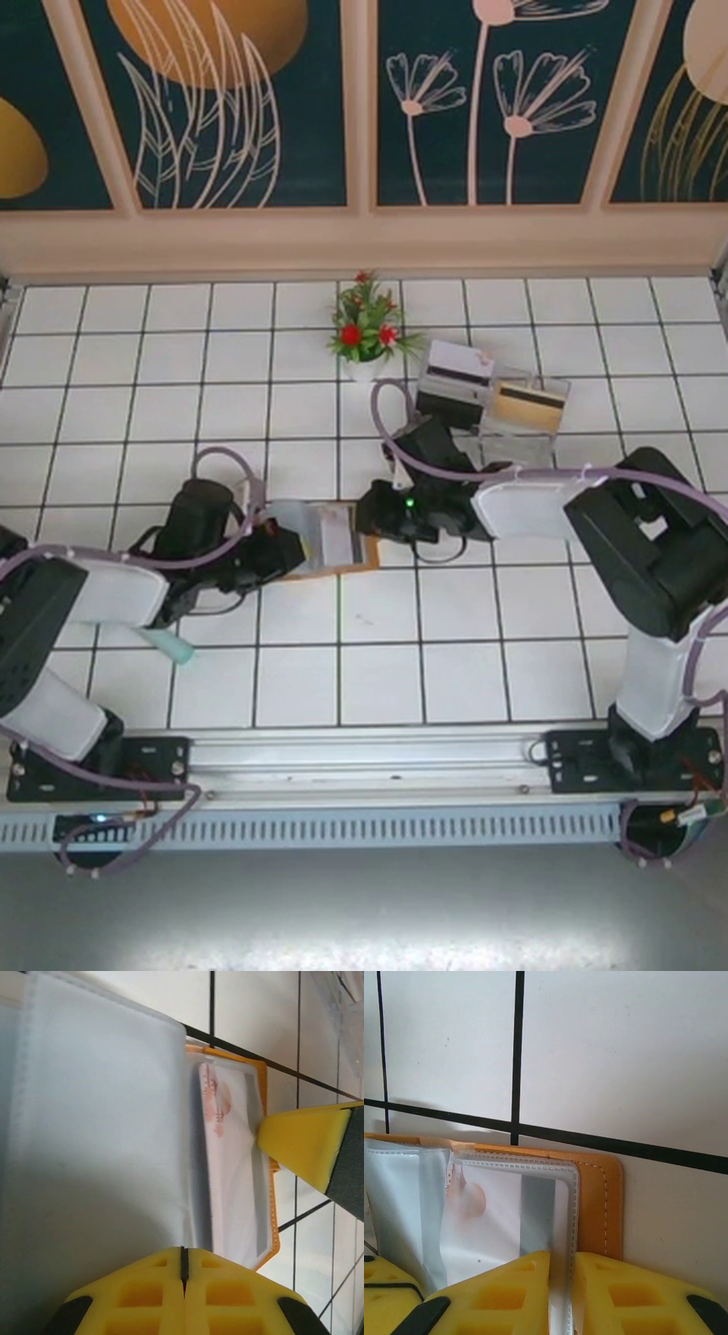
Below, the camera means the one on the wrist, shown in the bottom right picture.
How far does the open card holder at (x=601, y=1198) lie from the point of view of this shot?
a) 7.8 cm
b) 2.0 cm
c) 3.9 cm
a)
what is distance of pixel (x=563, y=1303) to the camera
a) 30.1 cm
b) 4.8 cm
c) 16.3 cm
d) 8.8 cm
d)
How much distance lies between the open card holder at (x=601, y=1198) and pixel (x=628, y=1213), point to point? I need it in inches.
0.3 in.
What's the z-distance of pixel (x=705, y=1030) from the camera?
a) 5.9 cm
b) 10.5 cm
a)
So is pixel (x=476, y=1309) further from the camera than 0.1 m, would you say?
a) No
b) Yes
a)
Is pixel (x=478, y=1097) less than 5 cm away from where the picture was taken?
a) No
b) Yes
a)
